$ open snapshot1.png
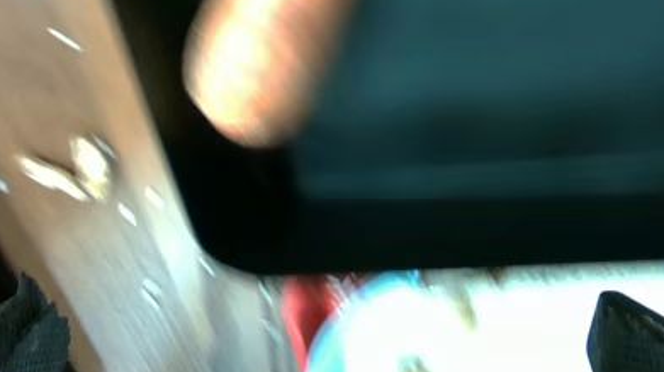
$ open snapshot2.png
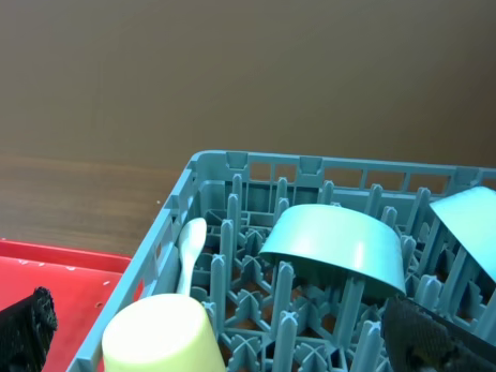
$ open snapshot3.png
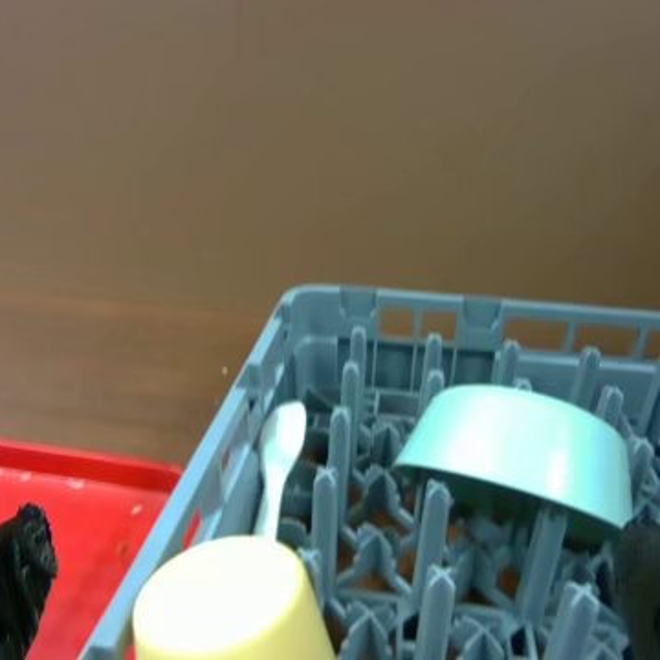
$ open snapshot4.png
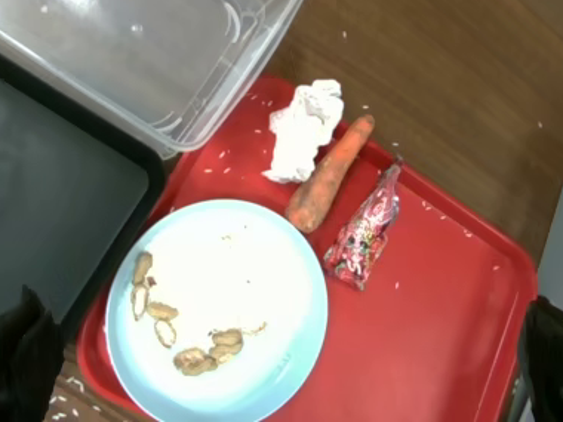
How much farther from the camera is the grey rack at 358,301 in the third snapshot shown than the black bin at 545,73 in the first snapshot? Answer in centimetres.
28.1cm
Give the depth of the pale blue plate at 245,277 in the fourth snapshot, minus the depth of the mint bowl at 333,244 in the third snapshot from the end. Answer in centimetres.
17.1cm
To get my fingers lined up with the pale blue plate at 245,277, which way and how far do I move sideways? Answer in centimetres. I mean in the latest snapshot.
left by 3.9cm
